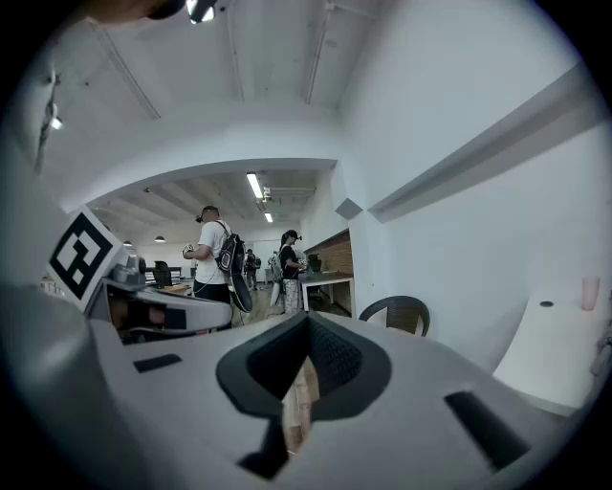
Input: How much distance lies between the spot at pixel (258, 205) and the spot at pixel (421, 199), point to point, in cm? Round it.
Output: About 425 cm.
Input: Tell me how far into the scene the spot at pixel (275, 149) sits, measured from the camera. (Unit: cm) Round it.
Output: That's 140 cm.
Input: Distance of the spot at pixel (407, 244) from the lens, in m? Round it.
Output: 1.03 m or so.
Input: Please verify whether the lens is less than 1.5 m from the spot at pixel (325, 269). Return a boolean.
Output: false
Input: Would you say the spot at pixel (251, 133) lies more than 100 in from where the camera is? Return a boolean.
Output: false
